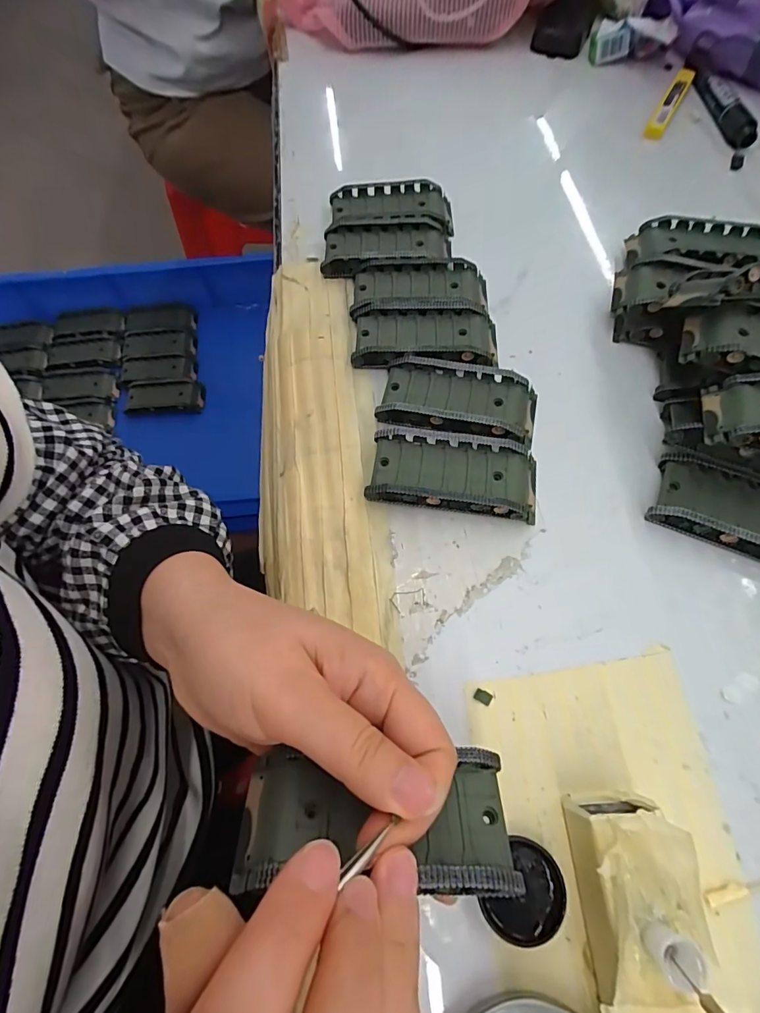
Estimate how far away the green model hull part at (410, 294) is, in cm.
32.5
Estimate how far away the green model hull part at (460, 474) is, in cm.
26.4
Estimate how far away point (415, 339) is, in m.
0.299
